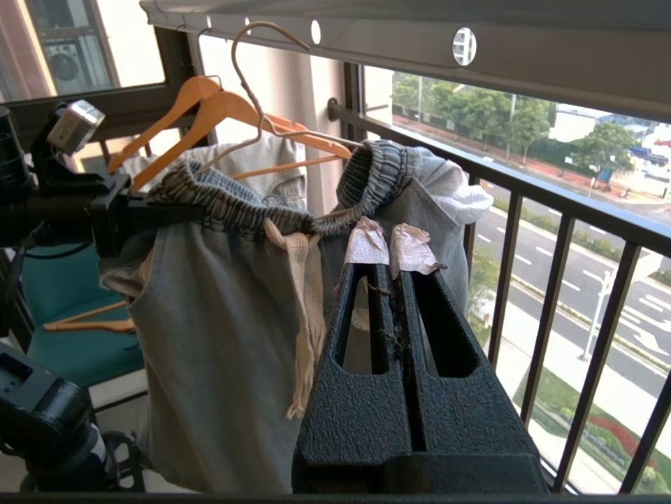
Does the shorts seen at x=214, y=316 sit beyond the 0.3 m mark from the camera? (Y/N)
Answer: Y.
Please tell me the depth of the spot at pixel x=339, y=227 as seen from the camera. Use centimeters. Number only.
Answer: 47.4
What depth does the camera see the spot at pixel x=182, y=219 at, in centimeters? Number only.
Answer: 46.6
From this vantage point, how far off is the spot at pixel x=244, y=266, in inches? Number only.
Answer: 19.7
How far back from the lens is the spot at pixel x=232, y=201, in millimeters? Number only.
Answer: 470
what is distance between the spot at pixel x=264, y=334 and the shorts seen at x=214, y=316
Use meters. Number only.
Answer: 0.060
